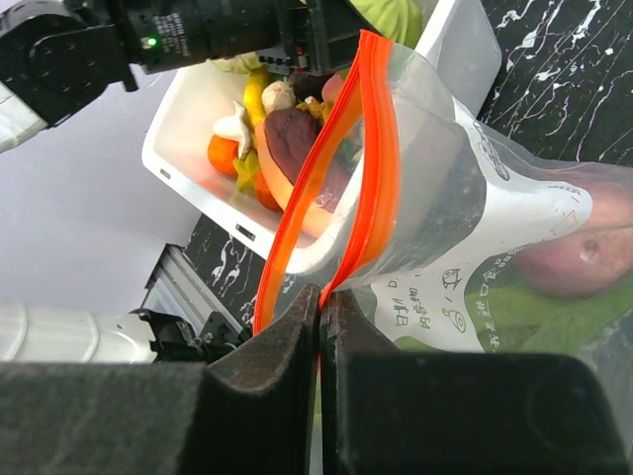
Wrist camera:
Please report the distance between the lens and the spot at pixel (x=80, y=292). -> Roughly 29.3 in.
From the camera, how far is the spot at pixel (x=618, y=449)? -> Roughly 1.1 in.
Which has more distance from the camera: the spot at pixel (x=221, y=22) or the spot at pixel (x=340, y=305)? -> The spot at pixel (x=221, y=22).
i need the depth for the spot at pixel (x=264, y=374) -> Roughly 2.9 in.
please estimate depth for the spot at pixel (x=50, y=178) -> Roughly 25.5 in.
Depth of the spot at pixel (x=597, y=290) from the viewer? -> Roughly 11.7 in.
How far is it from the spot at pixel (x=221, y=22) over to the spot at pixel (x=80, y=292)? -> Roughly 23.2 in.
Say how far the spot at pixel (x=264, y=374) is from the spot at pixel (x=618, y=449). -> Roughly 2.2 in.
